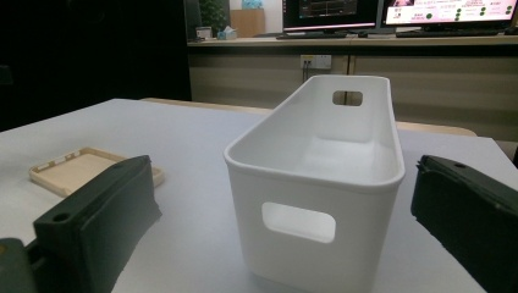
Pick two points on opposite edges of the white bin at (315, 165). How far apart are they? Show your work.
Physical span ~ 9.2 cm
Opposite edges: (235, 202), (403, 173)
Span in the image = sqrt((403 - 235)**2 + (202 - 173)**2) = 170 px
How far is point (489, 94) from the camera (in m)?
1.254
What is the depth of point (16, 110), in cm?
118.7
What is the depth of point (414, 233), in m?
0.222
